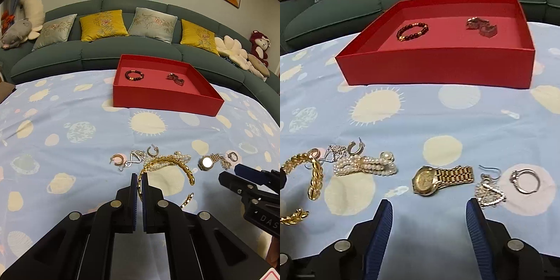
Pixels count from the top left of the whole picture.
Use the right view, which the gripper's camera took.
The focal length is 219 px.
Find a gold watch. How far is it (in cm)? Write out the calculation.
Position in the image: (440, 178)
Endpoints: (412, 181), (473, 181)
Apparent size = 473 − 412 = 61 px
Real size ≈ 4.8 cm
Depth = focal length × real size / apparent size = 219 × 4.8 / 61 = 17.2 cm
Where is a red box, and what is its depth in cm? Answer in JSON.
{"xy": [438, 66], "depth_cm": 22.8}
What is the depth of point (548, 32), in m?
0.295
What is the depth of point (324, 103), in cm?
27.9
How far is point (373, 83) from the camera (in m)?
0.276
